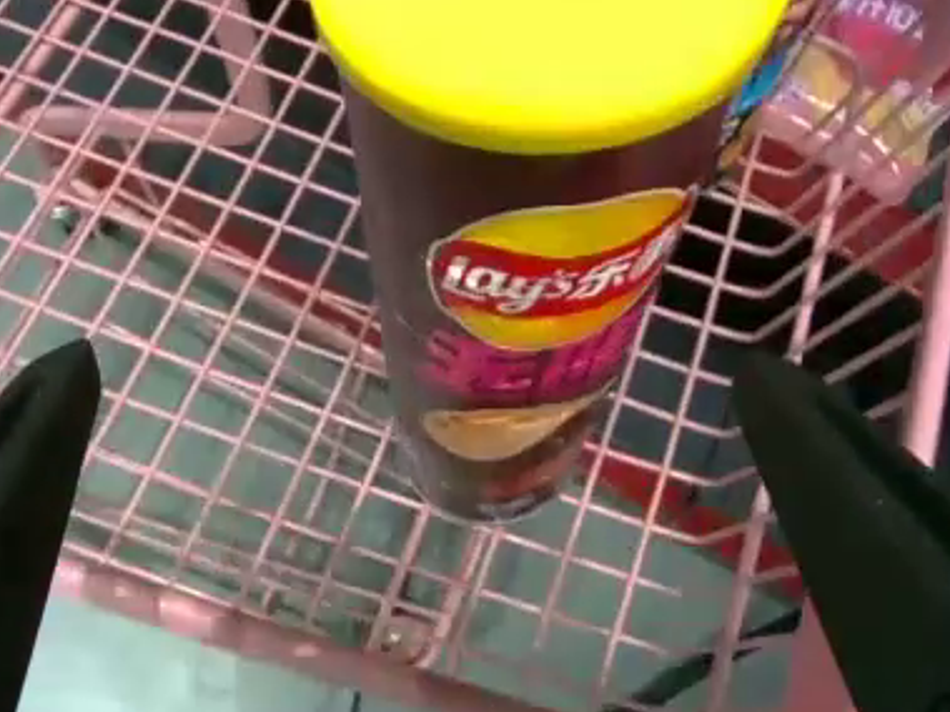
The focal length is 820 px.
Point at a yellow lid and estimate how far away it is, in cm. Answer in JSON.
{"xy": [542, 48], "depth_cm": 11.3}
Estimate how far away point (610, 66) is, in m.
0.11
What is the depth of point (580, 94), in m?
0.11
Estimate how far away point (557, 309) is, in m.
0.15
